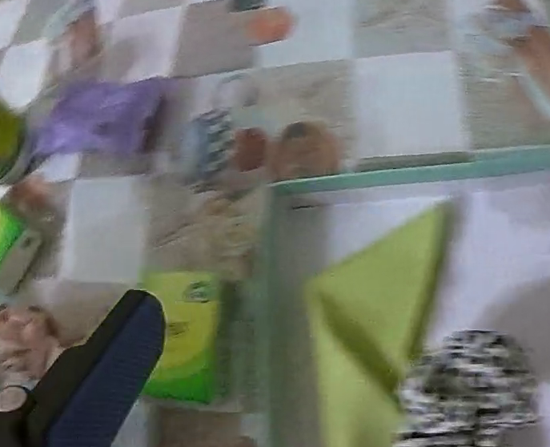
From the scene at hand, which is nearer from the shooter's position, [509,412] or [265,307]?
[509,412]

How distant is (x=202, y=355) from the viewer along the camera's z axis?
22.8cm

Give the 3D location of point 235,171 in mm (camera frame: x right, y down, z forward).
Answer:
(-23, -29, 281)

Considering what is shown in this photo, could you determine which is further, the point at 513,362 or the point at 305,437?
the point at 305,437

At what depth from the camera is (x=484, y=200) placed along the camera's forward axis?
23.4 centimetres

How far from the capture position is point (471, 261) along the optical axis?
0.227 m

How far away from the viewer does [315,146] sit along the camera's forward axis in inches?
10.72

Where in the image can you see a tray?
(515,169)

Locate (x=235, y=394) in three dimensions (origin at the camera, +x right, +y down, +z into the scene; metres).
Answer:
(-0.022, 0.088, 0.242)

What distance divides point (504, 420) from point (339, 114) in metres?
0.184

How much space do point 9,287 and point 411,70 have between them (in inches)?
11.40

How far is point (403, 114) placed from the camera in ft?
0.865

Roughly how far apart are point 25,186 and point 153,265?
0.423 feet

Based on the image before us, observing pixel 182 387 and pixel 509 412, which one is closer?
pixel 509 412

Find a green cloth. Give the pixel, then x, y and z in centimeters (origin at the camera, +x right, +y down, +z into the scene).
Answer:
(379, 308), at (4.7, 3.9, 22.0)

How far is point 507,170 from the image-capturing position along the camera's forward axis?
0.217m

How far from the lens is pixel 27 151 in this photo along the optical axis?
1.051 ft

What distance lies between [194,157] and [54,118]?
0.348 feet

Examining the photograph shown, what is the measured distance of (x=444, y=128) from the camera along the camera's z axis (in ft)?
0.834
